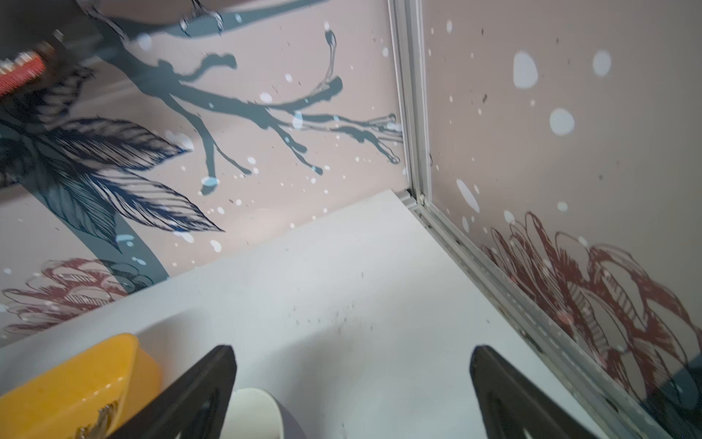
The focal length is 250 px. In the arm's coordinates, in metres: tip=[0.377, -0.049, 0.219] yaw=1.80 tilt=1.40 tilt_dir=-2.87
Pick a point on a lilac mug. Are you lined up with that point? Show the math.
Lilac mug: at (254, 415)
Going straight down, the gripper lands: below the image
Offset right in the image ≈ -0.108 m
Offset up in the image ≈ 0.025 m
Image right, in the arm's axes = (cos(yaw), sin(yaw)) = (cos(1.80), sin(1.80)) = (-0.227, 0.974)
Image up, in the arm's axes = (-sin(yaw), cos(yaw)) = (-0.974, -0.227)
Move = offset right × image right + offset up × image up = -0.108 × (-0.227, 0.974) + 0.025 × (-0.974, -0.227) = (0.000, -0.111) m
Goal = tip + move = (0.377, -0.049) + (0.000, -0.111) = (0.377, -0.160) m
Length of the move = √(0.000² + (-0.111)²) = 0.111 m
Lined up (within 0.02 m)? 0.111 ≥ 0.02, so no
